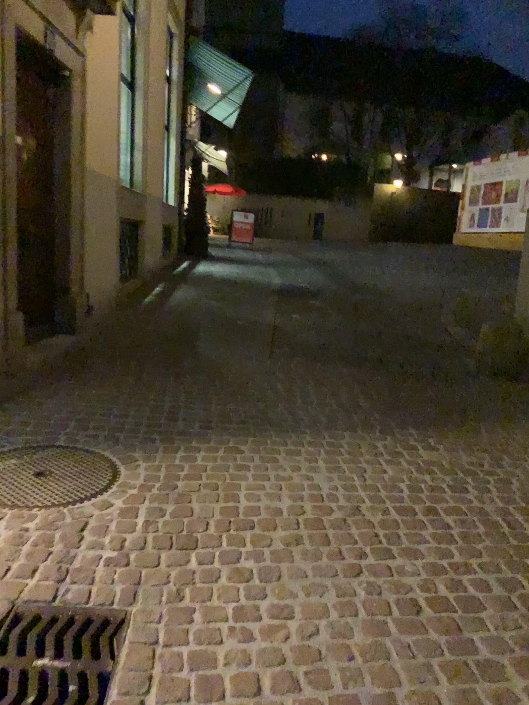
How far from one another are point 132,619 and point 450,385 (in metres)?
3.29

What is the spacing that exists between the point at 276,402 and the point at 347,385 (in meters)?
0.70

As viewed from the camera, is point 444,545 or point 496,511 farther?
point 496,511

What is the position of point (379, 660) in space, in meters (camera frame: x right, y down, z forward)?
(0.34, 0.93, 1.86)

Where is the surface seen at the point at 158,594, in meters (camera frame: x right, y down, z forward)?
(-0.37, 0.84, 2.13)

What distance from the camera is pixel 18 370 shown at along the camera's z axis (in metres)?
4.27

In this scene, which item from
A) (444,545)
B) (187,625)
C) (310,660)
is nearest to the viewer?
(310,660)

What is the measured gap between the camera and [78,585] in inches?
84.7

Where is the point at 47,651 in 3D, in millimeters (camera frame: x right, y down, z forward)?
(-658, 903, 1860)

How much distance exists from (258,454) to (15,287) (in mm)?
2261

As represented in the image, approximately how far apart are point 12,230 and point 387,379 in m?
2.90

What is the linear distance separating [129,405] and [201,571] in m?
1.81

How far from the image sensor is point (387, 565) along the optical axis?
2.33m

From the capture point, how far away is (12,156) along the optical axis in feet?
13.1

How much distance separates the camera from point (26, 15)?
4.30 metres

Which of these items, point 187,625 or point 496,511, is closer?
point 187,625

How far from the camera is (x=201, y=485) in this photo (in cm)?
292

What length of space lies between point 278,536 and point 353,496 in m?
0.51

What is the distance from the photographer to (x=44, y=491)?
2.78 m

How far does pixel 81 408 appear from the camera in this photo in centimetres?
379

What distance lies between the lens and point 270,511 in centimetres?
270

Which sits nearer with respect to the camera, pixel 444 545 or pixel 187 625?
pixel 187 625

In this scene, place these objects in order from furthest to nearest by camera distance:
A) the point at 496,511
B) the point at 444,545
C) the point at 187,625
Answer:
the point at 496,511, the point at 444,545, the point at 187,625
